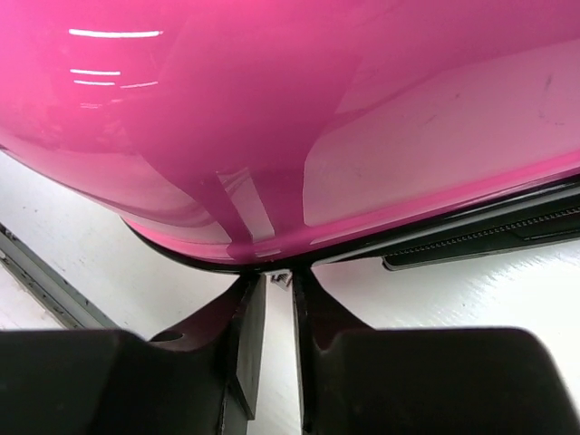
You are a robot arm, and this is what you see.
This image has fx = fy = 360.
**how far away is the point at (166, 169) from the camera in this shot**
0.08 metres.

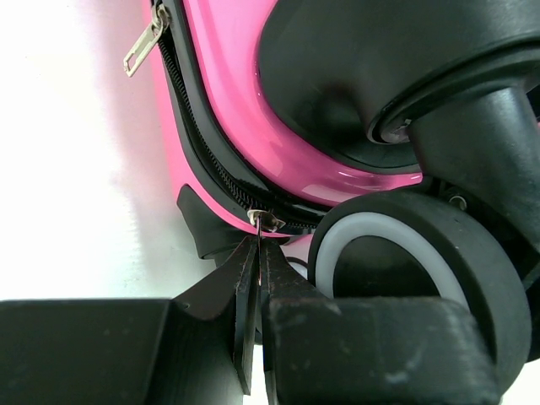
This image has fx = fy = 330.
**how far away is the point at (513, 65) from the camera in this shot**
0.08 metres.

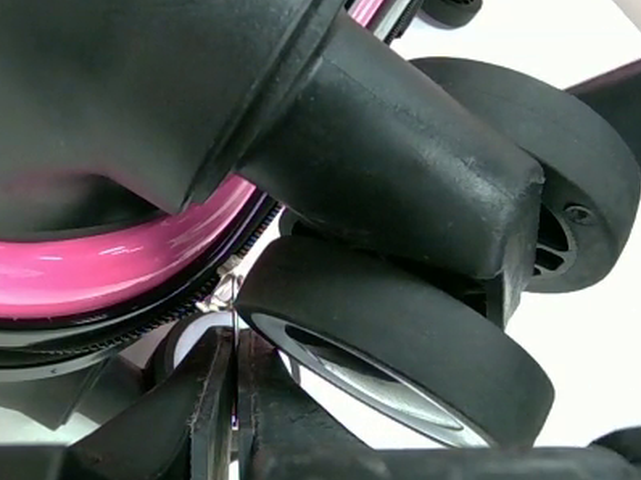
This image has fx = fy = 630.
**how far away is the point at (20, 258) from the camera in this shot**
0.09 metres.

